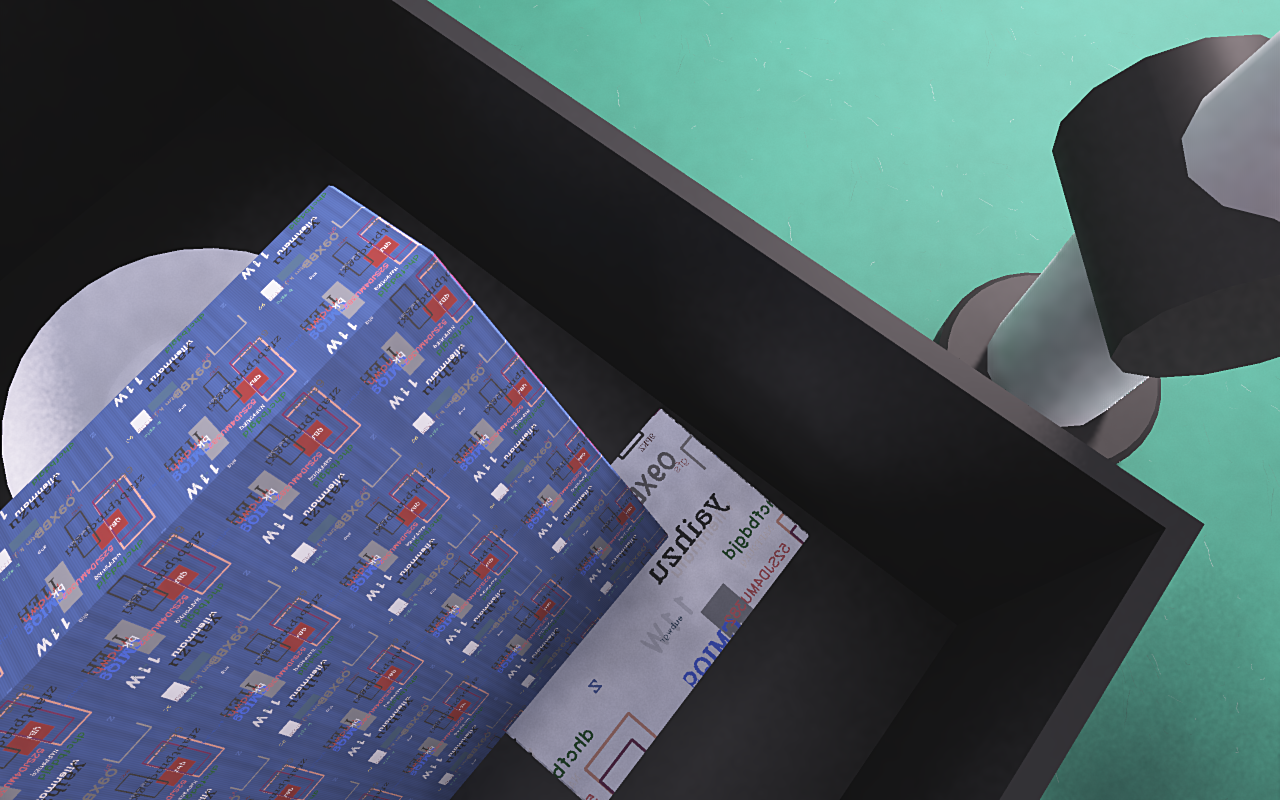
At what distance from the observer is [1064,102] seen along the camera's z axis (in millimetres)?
648

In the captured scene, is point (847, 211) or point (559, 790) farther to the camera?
point (847, 211)

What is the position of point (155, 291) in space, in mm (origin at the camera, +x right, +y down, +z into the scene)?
(-246, -55, 474)

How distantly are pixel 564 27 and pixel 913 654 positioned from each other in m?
0.482

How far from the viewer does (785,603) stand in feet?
1.693

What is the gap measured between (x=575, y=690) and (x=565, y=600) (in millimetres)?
73

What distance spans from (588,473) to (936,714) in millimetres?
201

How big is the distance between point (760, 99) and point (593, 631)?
1.289 ft

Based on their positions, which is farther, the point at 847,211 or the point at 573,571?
the point at 847,211

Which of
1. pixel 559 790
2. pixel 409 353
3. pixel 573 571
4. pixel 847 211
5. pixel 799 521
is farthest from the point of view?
pixel 847 211

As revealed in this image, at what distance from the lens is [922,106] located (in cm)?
64.6

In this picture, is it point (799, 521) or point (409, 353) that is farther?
point (799, 521)

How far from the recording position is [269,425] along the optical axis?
24.2 centimetres

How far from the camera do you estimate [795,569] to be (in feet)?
1.716

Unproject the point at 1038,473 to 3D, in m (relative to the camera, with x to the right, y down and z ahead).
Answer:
(0.144, 0.027, 0.338)

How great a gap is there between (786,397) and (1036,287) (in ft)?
0.492

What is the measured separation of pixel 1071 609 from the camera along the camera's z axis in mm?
344

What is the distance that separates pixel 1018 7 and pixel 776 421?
0.422 metres

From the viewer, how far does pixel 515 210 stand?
481 millimetres

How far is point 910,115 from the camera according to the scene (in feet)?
2.111

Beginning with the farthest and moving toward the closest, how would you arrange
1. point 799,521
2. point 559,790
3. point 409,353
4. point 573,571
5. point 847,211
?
point 847,211 > point 799,521 > point 559,790 > point 573,571 > point 409,353

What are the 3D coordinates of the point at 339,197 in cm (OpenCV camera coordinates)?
(-9.0, -6.0, 27.9)

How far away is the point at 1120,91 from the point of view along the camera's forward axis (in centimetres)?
38.0
